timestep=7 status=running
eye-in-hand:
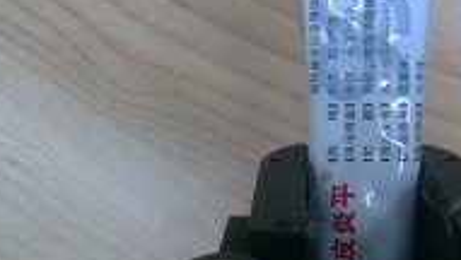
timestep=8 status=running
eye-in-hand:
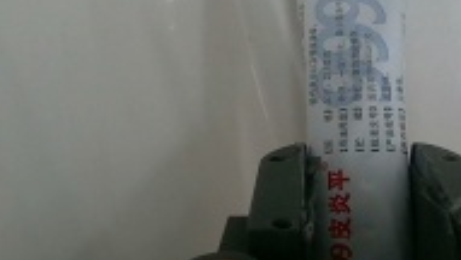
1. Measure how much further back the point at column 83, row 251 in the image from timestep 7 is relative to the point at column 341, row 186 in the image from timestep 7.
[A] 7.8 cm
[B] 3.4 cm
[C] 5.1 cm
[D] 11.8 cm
A
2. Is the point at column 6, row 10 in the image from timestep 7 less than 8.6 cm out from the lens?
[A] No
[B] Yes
A
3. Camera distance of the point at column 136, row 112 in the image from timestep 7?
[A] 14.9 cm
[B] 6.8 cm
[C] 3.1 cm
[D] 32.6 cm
A
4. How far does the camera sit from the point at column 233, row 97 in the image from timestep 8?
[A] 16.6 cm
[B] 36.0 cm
A
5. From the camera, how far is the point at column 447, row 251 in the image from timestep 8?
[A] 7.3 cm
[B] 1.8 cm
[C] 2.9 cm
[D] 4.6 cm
A
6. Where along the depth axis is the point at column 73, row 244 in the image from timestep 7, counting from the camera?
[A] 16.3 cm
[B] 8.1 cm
A
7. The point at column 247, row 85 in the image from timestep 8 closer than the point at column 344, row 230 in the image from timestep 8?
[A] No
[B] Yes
A
